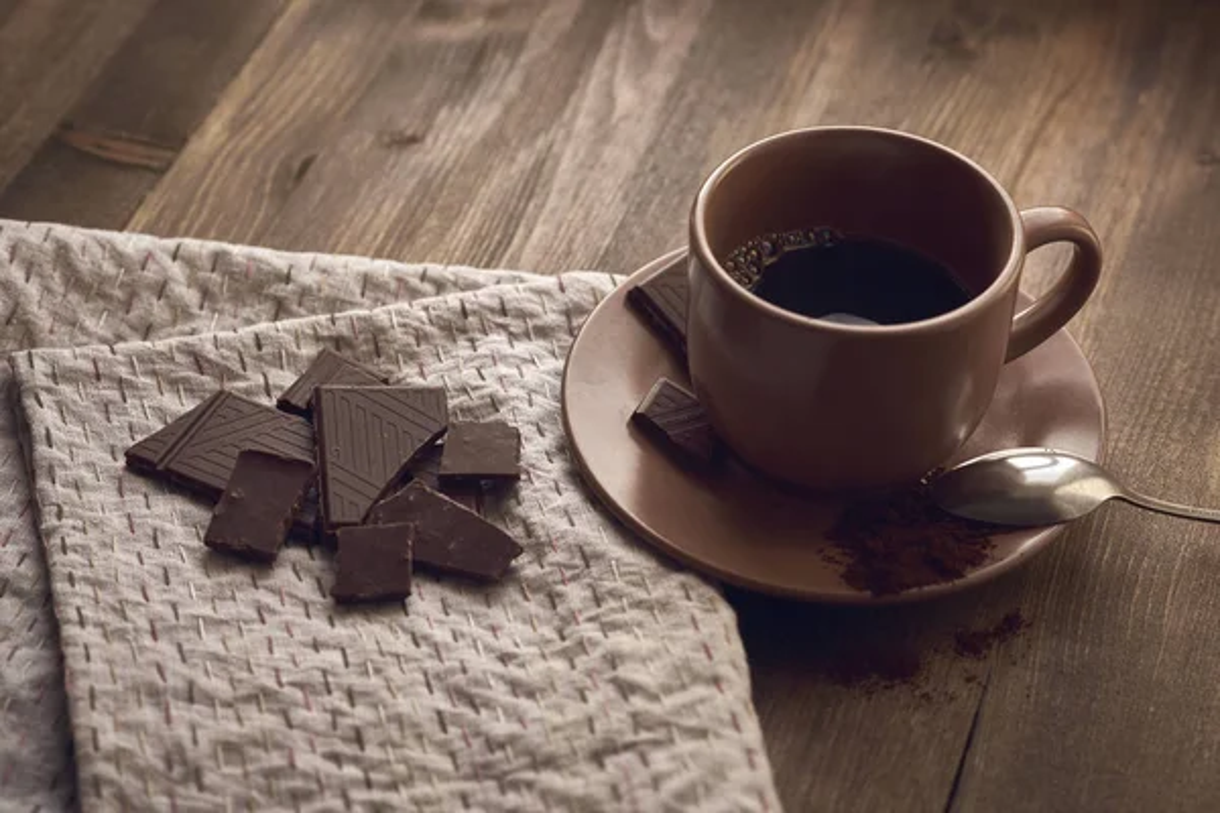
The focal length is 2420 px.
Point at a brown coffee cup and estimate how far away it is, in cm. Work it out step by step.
Pixel: (867, 370)
Endpoints: (708, 407), (1058, 208)
Apparent size = sqrt((1058 - 708)^2 + (407 - 208)^2) = 403 px
Real size ≈ 10.4 cm
Depth = focal length * real size / apparent size = 2420 * 10.4 / 403 = 62.5 cm
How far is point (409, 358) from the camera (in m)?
0.690
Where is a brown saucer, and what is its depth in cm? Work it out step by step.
Pixel: (755, 507)
Endpoints: (576, 454), (1096, 458)
Apparent size = sqrt((1096 - 576)^2 + (458 - 454)^2) = 520 px
Real size ≈ 13.9 cm
Depth = focal length * real size / apparent size = 2420 * 13.9 / 520 = 64.7 cm
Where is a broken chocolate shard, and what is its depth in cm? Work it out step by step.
Pixel: (220, 442)
Endpoints: (127, 460), (308, 423)
Apparent size = sqrt((308 - 127)^2 + (460 - 423)^2) = 185 px
Real size ≈ 5.0 cm
Depth = focal length * real size / apparent size = 2420 * 5.0 / 185 = 65.4 cm
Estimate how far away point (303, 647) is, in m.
0.611
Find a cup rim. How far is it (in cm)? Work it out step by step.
Pixel: (832, 326)
Endpoints: (694, 220), (1019, 265)
Apparent size = sqrt((1019 - 694)^2 + (265 - 220)^2) = 328 px
Real size ≈ 8.2 cm
Depth = focal length * real size / apparent size = 2420 * 8.2 / 328 = 60.5 cm
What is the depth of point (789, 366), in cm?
60.6
